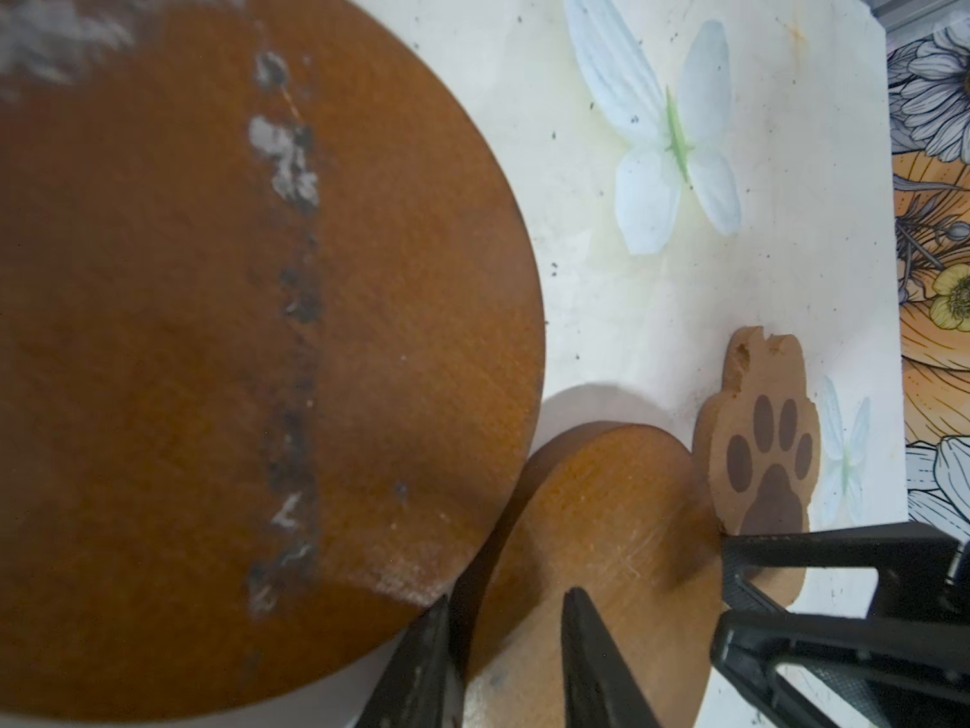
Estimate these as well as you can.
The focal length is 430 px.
Q1. Tell me how the hand must move, in its own frame, to be at the brown disc seen at column 226, row 378. Use a full sentence.
A1. In the tool frame, the brown disc seen at column 226, row 378 is offset from the fingertips by 41 mm to the left, 58 mm up and 4 mm back.

Q2. Could you work out how far sideways the hand has to go to line up with the tan paw-shaped coaster seen at column 757, row 426? Use a full sentence.
A2. In the left-right direction, the tan paw-shaped coaster seen at column 757, row 426 is displaced from the claw by 109 mm to the right.

Q3. Quick check: fingertips to the tan paw-shaped coaster seen at column 757, row 426, along the approach axis, how far? Use a full sentence.
A3. Along where the gripper points, the separation between its tips and the tan paw-shaped coaster seen at column 757, row 426 is 93 mm.

